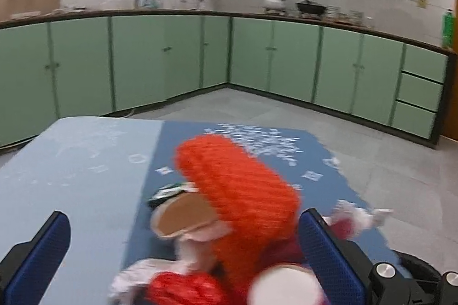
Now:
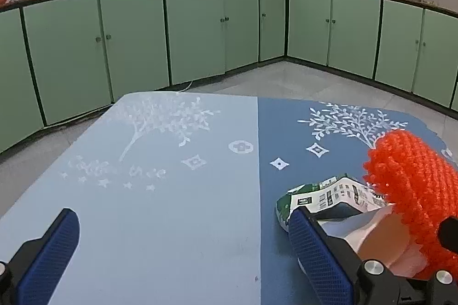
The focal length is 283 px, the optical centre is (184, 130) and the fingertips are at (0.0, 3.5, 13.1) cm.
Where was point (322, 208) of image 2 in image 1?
[172, 195]
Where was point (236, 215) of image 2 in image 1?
[120, 204]
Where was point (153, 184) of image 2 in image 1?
[67, 183]
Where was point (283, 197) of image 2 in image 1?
[156, 192]
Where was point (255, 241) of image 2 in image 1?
[130, 220]
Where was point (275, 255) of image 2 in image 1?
[144, 229]
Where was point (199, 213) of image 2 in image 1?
[94, 202]
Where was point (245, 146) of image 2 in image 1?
[140, 157]
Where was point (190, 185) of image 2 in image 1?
[93, 184]
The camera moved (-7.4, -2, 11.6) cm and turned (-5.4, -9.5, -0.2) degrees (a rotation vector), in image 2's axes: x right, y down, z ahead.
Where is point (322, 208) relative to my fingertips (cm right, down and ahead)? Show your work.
Same point in image 1: (172, 195)
Lens distortion: too large to triangulate
Depth by eye ≈ 20.6 cm
Right of the camera ≈ 11.4 cm
Down from the camera ≈ 6.3 cm
From the fingertips = (right, down, depth) - fingertips = (11.4, 6.3, 20.6) - (0.0, 3.5, 13.1) = (11.4, 2.8, 7.5) cm
Between the fingers? no
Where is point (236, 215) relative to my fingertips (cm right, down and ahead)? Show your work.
Same point in image 1: (120, 204)
Lens distortion: too large to triangulate
Depth by eye ≈ 26.1 cm
Right of the camera ≈ 5.0 cm
Down from the camera ≈ 8.2 cm
From the fingertips = (right, down, depth) - fingertips = (5.0, 8.2, 26.1) - (0.0, 3.5, 13.1) = (5.0, 4.7, 13.0) cm
Between the fingers? no
